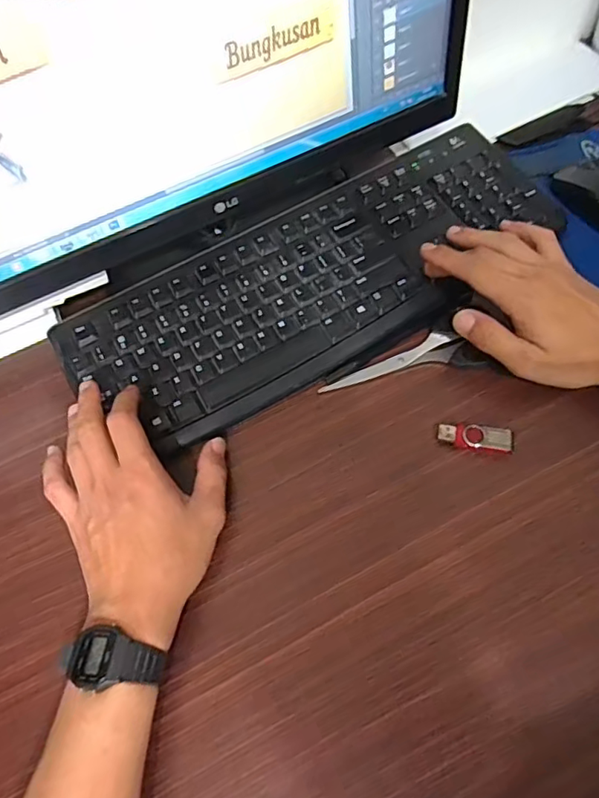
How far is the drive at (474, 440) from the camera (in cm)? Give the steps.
Opposite edges: (436, 434), (513, 441)
Actual span ≈ 5.8 cm
Span in the image = √((513 - 436)² + (441 - 434)²) = 77 px
Focal length ≈ 550 px
Distance from the camera = focal length × actual span / span in the image = 550 × 5.8 / 77 = 41.4 cm
